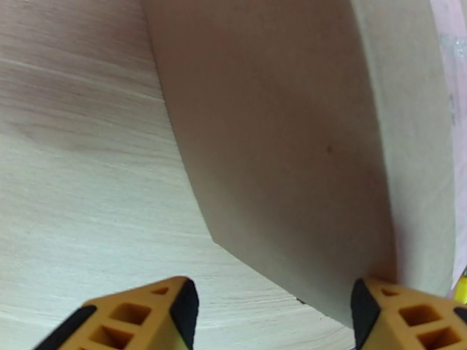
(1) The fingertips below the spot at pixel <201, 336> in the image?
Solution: No.
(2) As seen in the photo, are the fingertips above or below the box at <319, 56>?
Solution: In the photo, the fingertips are below the box at <319, 56>.
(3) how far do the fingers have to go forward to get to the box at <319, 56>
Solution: About 22 mm.
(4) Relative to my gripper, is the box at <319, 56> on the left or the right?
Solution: Pretty sure it's right.
